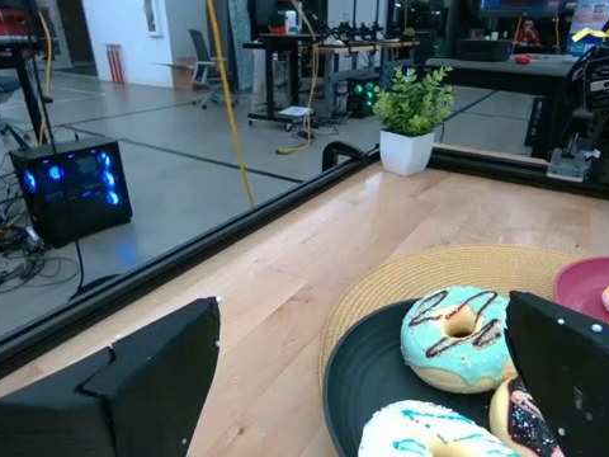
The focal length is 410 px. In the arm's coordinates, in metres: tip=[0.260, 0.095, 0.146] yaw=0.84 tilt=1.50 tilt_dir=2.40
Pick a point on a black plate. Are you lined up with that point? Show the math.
Black plate: at (371, 380)
Where the gripper would land if lowered vertically: below the image
Offset right in the image: about 0.028 m
Offset up in the image: about 0.118 m
Image right, in the arm's axes = (cos(yaw), sin(yaw)) = (cos(0.84), sin(0.84)) = (0.667, 0.745)
Image up, in the arm's axes = (-sin(yaw), cos(yaw)) = (-0.745, 0.667)
Move = offset right * image right + offset up * image up = 0.028 * (0.667, 0.745) + 0.118 * (-0.745, 0.667) = (-0.069, 0.100) m
Target = tip + move = (0.260, 0.095) + (-0.069, 0.100) = (0.191, 0.195) m
Length of the move = sqrt((-0.069)^2 + 0.100^2) = 0.121 m
Lined up (within 0.02 m)? 0.121 >= 0.02, so no
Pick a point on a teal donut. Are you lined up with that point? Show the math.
Teal donut: at (454, 321)
Where the gripper would land if lowered vertically: below the image
Offset right in the image: about 0.085 m
Offset up in the image: about 0.141 m
Image right, in the arm's axes = (cos(yaw), sin(yaw)) = (cos(0.84), sin(0.84)) = (0.667, 0.745)
Image up, in the arm's axes = (-sin(yaw), cos(yaw)) = (-0.745, 0.667)
Move = offset right * image right + offset up * image up = 0.085 * (0.667, 0.745) + 0.141 * (-0.745, 0.667) = (-0.048, 0.157) m
Target = tip + move = (0.260, 0.095) + (-0.048, 0.157) = (0.212, 0.252) m
Length of the move = sqrt((-0.048)^2 + 0.157^2) = 0.164 m
Lined up (within 0.02 m)? 0.164 >= 0.02, so no
